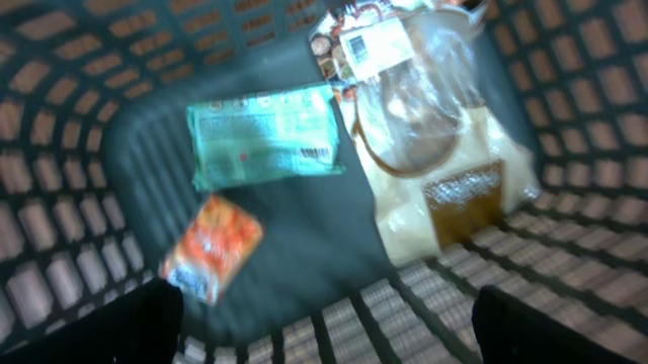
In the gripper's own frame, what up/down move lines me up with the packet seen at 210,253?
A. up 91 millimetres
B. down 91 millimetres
B. down 91 millimetres
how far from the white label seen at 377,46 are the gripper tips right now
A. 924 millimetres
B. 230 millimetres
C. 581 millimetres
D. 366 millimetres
B. 230 millimetres
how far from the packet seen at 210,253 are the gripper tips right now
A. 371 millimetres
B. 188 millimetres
B. 188 millimetres
